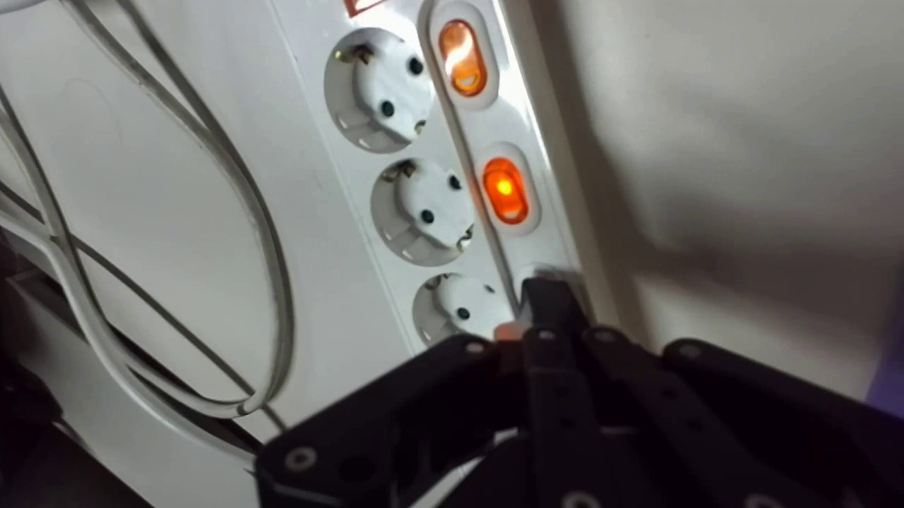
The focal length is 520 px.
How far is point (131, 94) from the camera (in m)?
0.261
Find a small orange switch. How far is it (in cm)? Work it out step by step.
Pixel: (460, 50)
Edge pixels: (444, 64), (480, 52)
Size in the image = √((480 - 444)² + (64 - 52)²) = 38 px
Actual size ≈ 1.2 cm
Distance = focal length × actual size / size in the image = 520 × 1.2 / 38 = 16.4 cm
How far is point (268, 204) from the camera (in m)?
0.256
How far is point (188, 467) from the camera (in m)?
0.384
